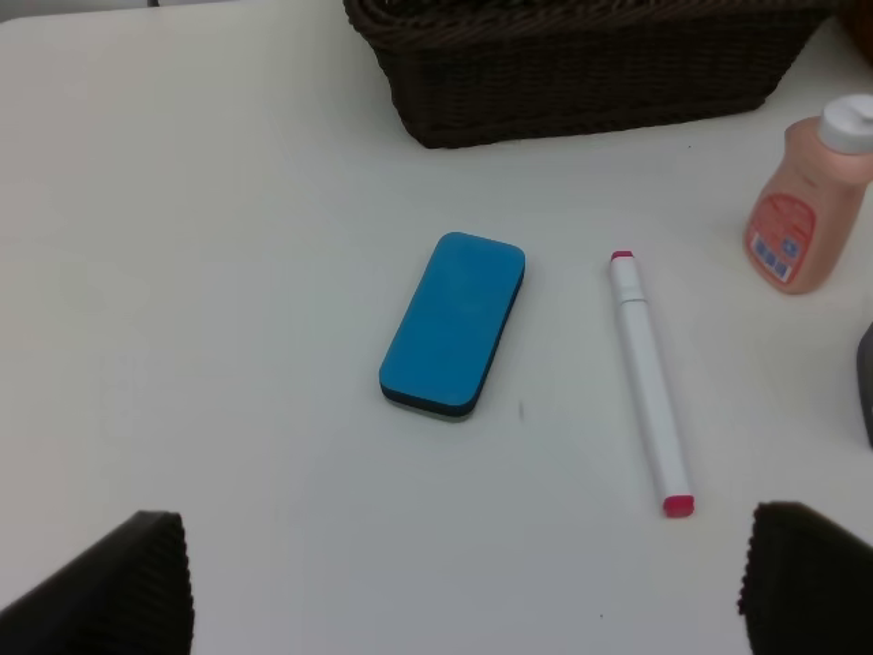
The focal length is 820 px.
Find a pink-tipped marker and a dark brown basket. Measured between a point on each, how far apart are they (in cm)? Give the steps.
Pink-tipped marker: pixel (651, 381), depth: about 40.4 cm
Dark brown basket: pixel (573, 75), depth: about 46.7 cm
Offset across the image: about 17.0 cm
Depth offset = 46.7 - 40.4 = 6.3 cm
Straight-line distance = sqrt(offset across the image^2 + depth offset^2) = sqrt(17.0^2 + 6.3^2) = 18.1 cm
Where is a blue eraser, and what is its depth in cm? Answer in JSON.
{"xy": [453, 324], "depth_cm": 41.5}
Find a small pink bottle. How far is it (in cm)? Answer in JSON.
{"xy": [808, 201], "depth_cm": 39.1}
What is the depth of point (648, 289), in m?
0.445
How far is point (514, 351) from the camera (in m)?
0.417
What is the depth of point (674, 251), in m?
0.462
